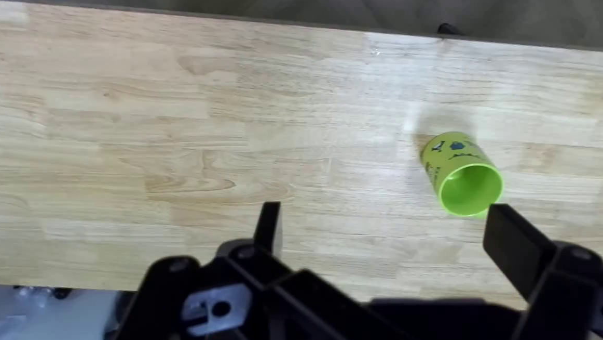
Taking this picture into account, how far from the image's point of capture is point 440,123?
1.805 ft

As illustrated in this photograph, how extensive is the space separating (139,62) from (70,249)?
396 millimetres

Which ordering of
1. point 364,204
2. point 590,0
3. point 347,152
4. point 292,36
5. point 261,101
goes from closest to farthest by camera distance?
1. point 292,36
2. point 261,101
3. point 347,152
4. point 364,204
5. point 590,0

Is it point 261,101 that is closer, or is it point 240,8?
point 261,101

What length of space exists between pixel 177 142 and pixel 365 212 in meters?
0.322

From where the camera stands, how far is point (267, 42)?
0.499 meters

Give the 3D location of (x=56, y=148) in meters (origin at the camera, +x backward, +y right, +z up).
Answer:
(-0.594, -0.372, 0.032)

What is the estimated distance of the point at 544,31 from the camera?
1.148 meters

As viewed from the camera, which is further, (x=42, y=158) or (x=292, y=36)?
(x=42, y=158)

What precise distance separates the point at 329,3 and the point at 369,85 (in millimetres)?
723

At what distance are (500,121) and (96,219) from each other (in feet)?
2.195

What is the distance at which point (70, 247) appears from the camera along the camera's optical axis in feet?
2.302

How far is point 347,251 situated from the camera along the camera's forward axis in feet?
2.259

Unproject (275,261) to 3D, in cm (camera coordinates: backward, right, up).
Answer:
(-11.2, -0.7, -2.7)

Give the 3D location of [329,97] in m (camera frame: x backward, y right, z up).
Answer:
(-0.536, 0.040, 0.102)

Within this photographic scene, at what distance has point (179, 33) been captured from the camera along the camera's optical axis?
1.633 ft

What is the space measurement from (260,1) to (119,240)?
0.803 meters

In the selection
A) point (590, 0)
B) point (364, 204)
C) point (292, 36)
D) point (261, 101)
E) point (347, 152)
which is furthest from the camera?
point (590, 0)

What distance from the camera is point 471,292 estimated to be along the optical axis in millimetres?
740

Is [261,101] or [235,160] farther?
[235,160]

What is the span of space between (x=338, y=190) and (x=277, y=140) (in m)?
0.132

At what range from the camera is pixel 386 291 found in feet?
2.441

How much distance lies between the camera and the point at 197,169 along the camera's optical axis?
60.5 centimetres
